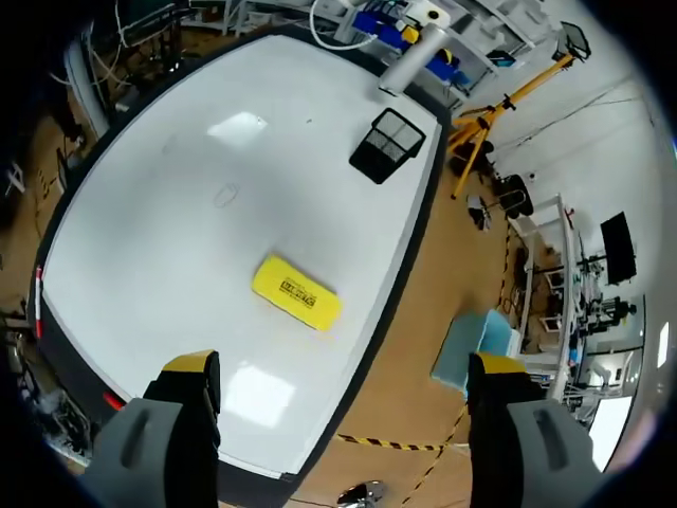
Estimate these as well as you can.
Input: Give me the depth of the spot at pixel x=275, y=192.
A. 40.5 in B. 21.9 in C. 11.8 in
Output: C
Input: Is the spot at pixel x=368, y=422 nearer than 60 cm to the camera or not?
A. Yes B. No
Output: B
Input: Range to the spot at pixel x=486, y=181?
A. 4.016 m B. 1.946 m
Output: B
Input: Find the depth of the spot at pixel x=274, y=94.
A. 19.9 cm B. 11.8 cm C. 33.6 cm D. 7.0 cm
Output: C
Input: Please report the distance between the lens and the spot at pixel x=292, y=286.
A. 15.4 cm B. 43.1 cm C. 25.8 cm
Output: C
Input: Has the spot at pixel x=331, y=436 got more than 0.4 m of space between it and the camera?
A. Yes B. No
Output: B
